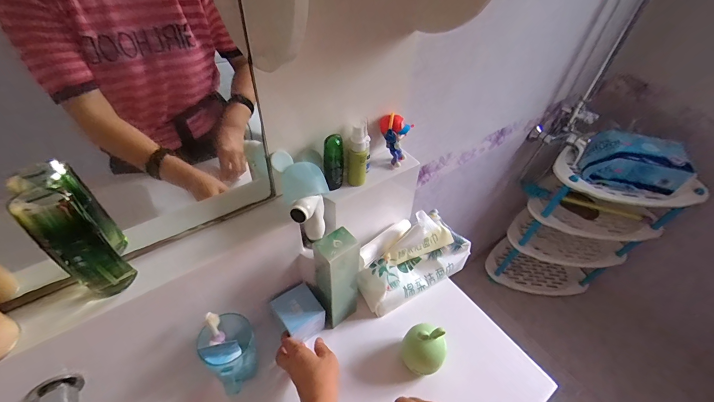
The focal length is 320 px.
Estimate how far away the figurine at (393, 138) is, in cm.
51.9
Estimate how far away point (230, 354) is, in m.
0.418
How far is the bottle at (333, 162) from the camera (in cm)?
47.1
